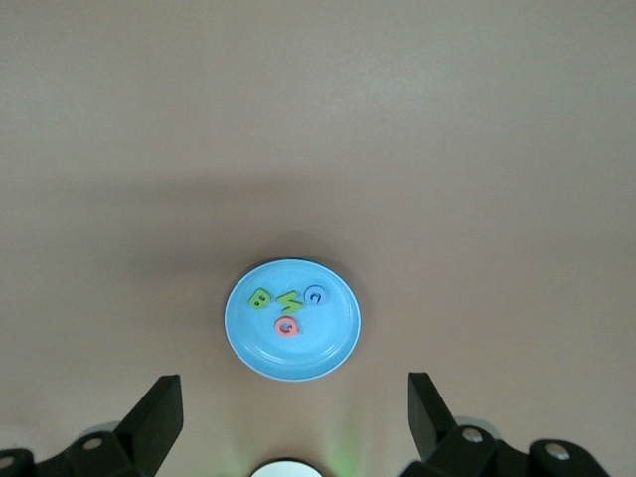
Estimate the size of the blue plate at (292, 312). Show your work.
Physical size: about 19.7 cm
Opposite edges: (225, 320), (360, 320)
Size in the image = 360 - 225 = 135 px
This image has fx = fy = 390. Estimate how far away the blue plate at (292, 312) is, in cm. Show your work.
Depth = focal length * physical size / size in the image = 390 * 19.7 / 135 = 56.9 cm
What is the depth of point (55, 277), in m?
0.565
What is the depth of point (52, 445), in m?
0.643
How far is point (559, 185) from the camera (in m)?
0.530
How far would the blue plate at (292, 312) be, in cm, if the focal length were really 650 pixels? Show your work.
Depth = focal length * physical size / size in the image = 650 * 19.7 / 135 = 94.9 cm
